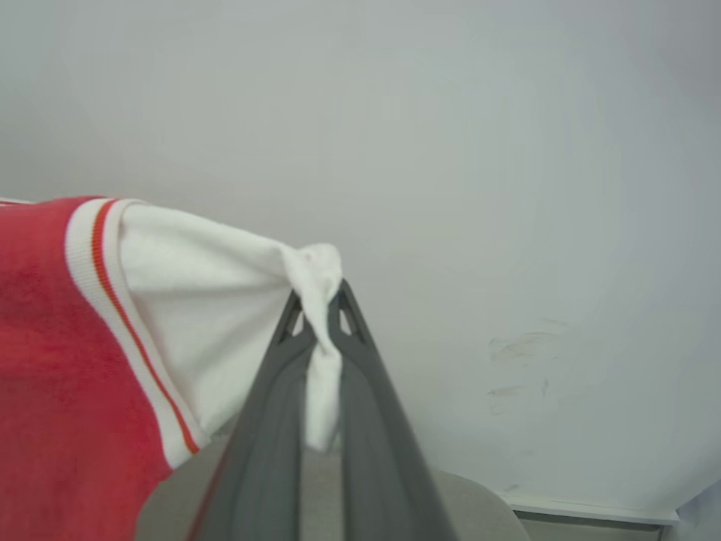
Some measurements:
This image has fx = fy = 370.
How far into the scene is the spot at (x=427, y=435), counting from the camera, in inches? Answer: 24.9 in.
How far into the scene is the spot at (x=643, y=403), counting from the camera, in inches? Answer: 24.8 in.
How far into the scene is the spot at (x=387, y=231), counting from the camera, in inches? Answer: 16.9 in.
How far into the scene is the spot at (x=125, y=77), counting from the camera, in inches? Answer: 12.5 in.
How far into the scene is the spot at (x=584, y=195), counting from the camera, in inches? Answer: 16.8 in.
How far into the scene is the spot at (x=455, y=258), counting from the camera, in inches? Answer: 18.0 in.
